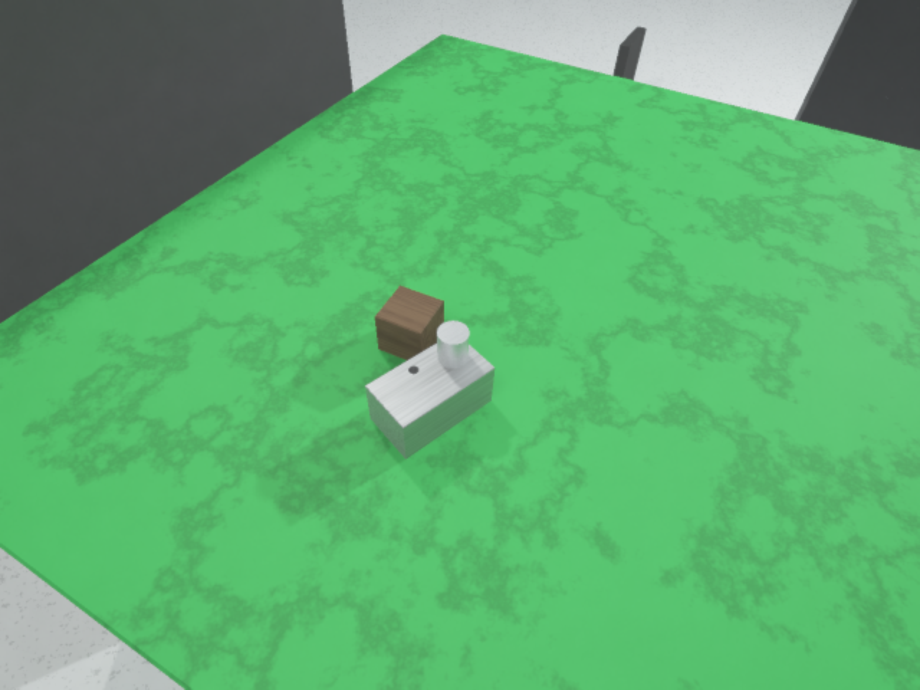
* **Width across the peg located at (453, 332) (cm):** 2 cm
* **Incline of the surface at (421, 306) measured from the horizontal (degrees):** 0°
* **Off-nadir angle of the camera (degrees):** 41°
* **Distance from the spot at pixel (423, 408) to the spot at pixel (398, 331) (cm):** 7 cm
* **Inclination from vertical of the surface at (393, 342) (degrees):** 0°
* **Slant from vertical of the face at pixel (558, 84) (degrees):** 90°
